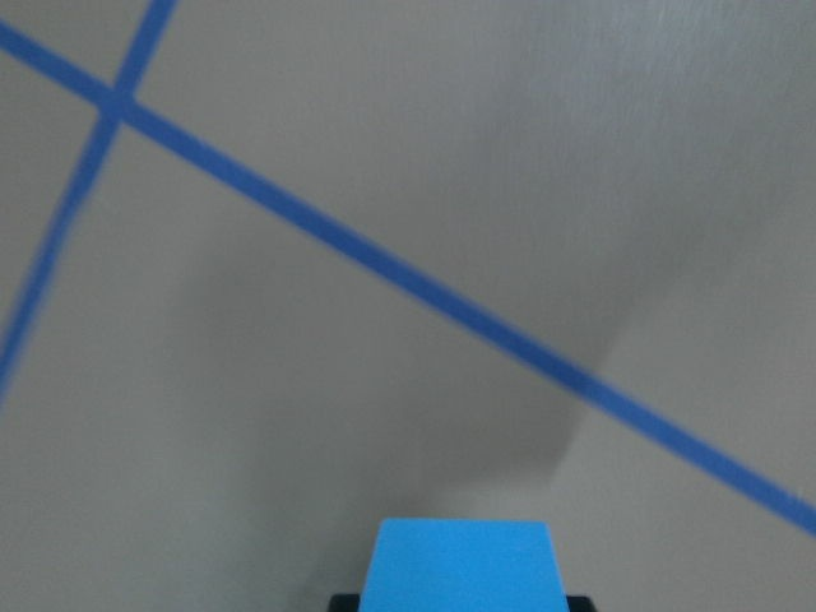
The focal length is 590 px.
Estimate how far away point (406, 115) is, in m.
0.218
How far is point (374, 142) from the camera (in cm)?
22.1
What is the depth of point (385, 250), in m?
0.224
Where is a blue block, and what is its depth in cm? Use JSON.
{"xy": [431, 566], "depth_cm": 14.9}
